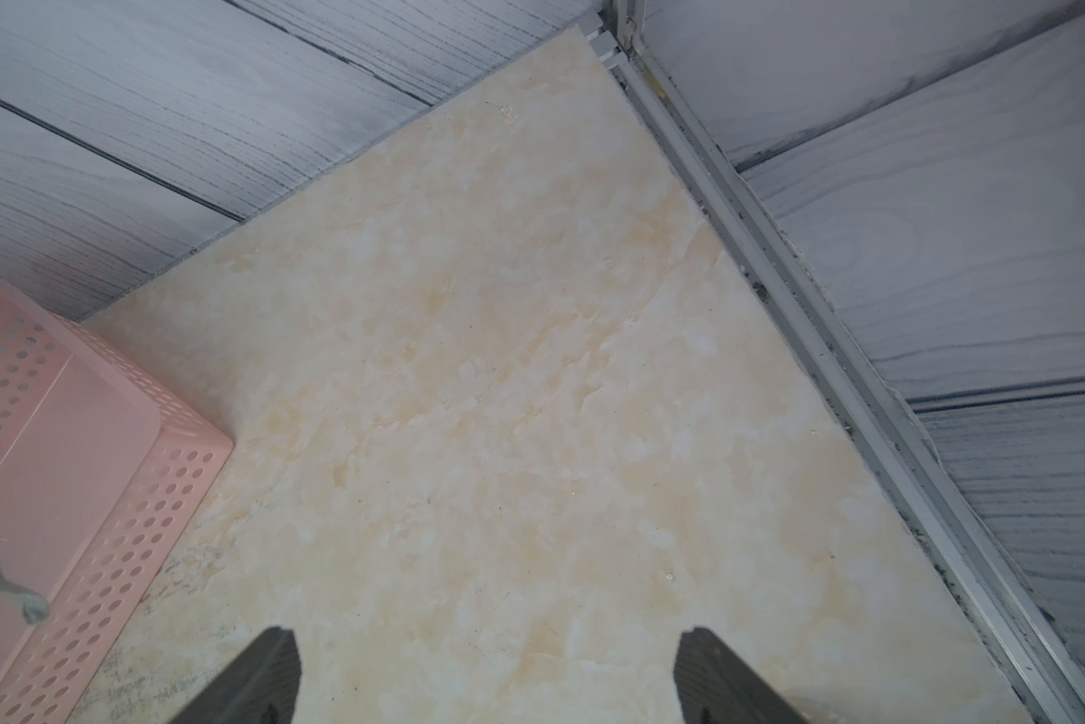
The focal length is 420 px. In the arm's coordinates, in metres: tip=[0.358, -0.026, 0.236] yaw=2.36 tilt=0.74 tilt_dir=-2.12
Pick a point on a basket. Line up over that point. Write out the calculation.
Basket: pixel (118, 518)
Where the gripper would land: (566, 541)
Error right in the image ≈ -0.323 m
Error up in the image ≈ 0.012 m
Image right, in the arm's axes = (cos(yaw), sin(yaw)) = (cos(2.36), sin(2.36)) = (-0.710, 0.704)
Image up, in the arm's axes = (-sin(yaw), cos(yaw)) = (-0.704, -0.710)
Move = error right · image right + error up · image up = -0.323 · (-0.710, 0.704) + 0.012 · (-0.704, -0.710) = (0.221, -0.236) m
New position = tip + move = (0.358, -0.026) + (0.221, -0.236) = (0.579, -0.262) m
Length of the move = √(0.221² + (-0.236)²) = 0.323 m
Lined up before moving (within 0.02 m)? 0.323 ≥ 0.02, so no
